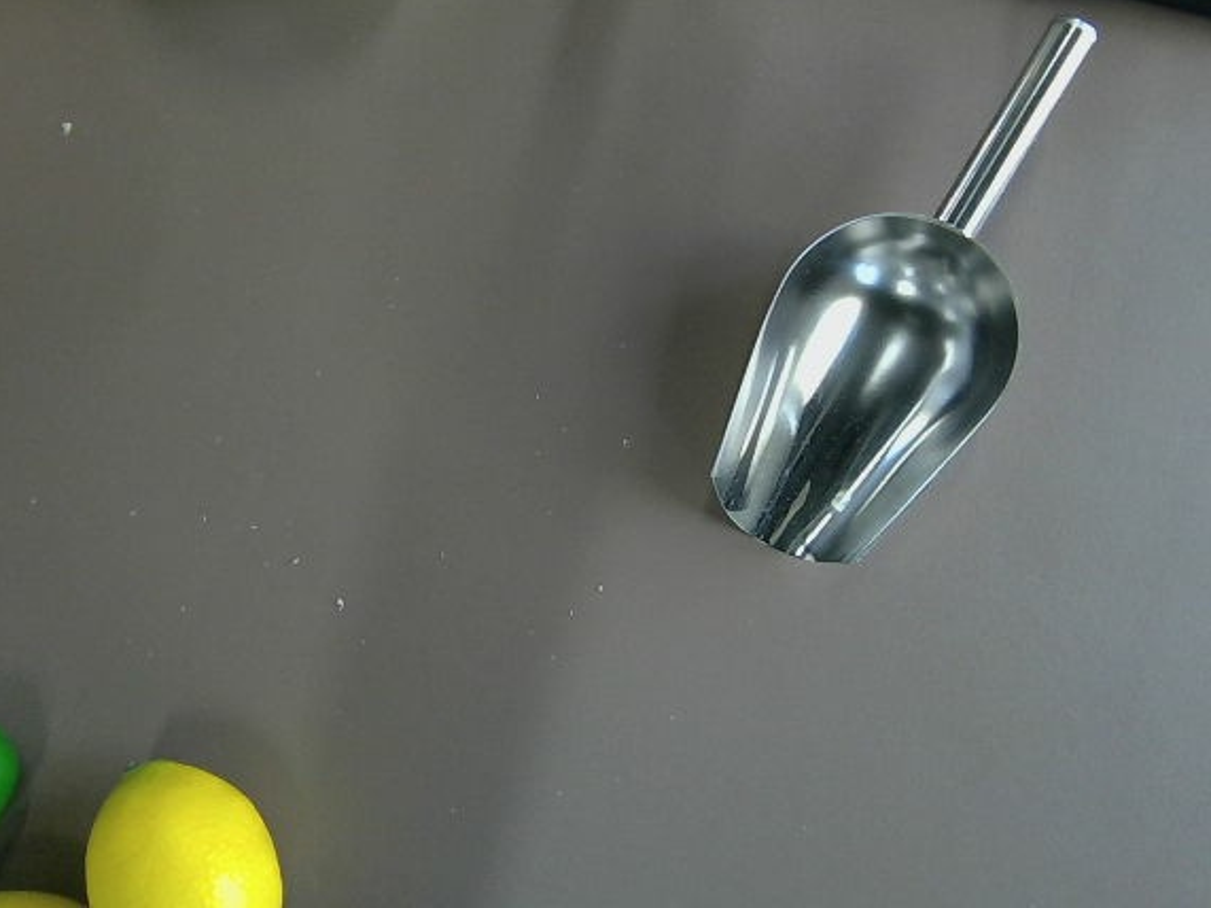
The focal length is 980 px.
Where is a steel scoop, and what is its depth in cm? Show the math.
Location: (870, 389)
Edge pixels: (785, 550), (1042, 36)
Span in pixels = √((1042 − 785)² + (550 − 36)²) = 575 px
Real span ≈ 26.0 cm
Distance from the camera = focal length × real span / span in pixels = 980 × 26.0 / 575 = 44.3 cm
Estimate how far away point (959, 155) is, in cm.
43.9
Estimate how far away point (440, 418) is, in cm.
43.6
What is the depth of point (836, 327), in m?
0.41
